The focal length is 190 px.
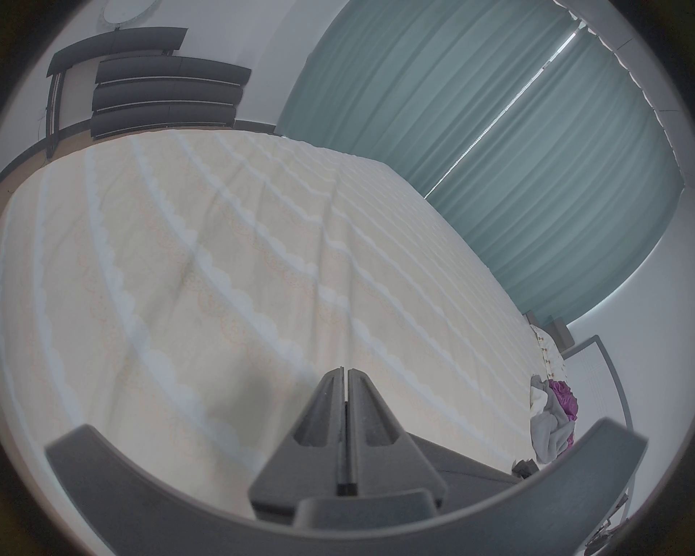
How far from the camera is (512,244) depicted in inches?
42.00

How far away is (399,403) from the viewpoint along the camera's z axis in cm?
16.5

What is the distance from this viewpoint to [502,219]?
41.00 inches

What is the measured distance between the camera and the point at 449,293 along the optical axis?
0.39 metres

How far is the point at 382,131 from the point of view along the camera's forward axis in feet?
3.89

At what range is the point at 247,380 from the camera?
0.368 feet

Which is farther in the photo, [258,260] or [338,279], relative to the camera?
[338,279]

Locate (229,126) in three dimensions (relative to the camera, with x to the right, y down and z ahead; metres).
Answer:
(-1.095, -1.414, 1.270)

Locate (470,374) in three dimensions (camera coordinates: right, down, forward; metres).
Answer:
(0.207, 0.162, 0.258)

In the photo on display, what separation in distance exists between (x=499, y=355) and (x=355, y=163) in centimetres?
76.6

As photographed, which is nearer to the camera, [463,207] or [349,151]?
[463,207]

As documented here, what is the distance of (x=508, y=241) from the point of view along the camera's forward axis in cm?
107.3

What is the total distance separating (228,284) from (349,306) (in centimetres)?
12.1

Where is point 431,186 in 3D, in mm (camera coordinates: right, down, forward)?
(600, -655, 1195)

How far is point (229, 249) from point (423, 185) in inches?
55.25

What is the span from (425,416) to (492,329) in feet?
1.35

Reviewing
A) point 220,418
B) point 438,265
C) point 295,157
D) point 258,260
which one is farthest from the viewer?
point 438,265

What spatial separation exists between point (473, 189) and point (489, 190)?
0.378 feet

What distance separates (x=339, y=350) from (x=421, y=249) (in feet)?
1.19

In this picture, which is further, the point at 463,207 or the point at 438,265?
the point at 463,207

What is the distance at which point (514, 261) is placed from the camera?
1.10 metres

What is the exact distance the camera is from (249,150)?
292mm

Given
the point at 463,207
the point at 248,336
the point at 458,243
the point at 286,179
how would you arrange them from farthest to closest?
the point at 463,207, the point at 458,243, the point at 286,179, the point at 248,336
